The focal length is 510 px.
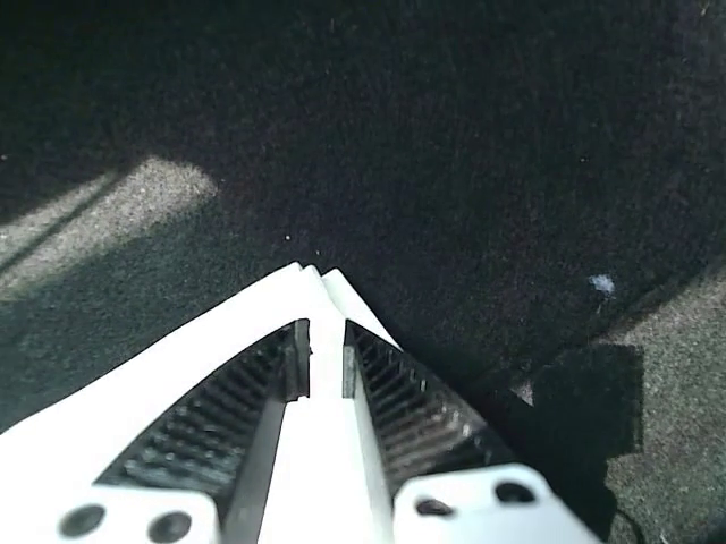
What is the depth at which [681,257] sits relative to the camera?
16.1cm

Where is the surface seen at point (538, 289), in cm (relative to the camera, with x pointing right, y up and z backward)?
(5.8, -0.8, -16.0)

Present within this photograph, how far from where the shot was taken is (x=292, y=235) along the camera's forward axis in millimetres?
157

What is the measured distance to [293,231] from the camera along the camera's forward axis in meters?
0.16

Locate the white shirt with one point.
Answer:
[228,353]

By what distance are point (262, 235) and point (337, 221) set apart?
2.3 centimetres

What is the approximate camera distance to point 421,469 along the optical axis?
0.09m

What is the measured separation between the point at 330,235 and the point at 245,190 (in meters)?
0.03

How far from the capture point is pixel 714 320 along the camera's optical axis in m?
0.16

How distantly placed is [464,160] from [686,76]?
0.07 meters

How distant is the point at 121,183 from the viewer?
15.4 centimetres

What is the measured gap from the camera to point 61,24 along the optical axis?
0.15 metres

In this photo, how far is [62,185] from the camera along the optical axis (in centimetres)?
15.4

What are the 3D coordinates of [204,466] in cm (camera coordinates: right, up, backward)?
(-2.4, -3.3, -8.5)

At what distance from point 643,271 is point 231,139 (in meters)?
0.13
